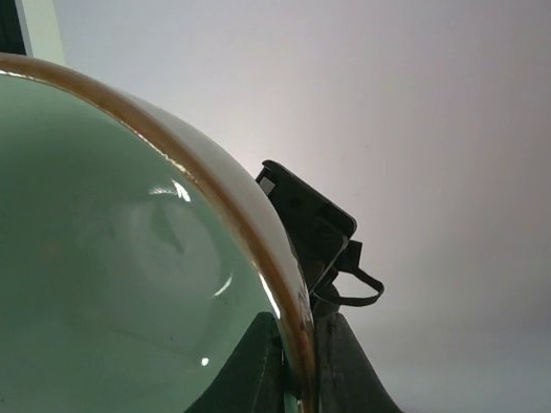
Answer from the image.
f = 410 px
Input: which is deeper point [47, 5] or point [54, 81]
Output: The more distant is point [47, 5].
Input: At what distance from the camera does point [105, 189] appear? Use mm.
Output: 126 millimeters, roughly.
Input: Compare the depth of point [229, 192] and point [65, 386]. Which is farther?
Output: I'd go with point [65, 386].
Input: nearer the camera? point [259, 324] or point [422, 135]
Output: Point [259, 324] is in front.
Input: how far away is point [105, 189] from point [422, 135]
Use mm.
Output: The distance is about 544 millimeters.
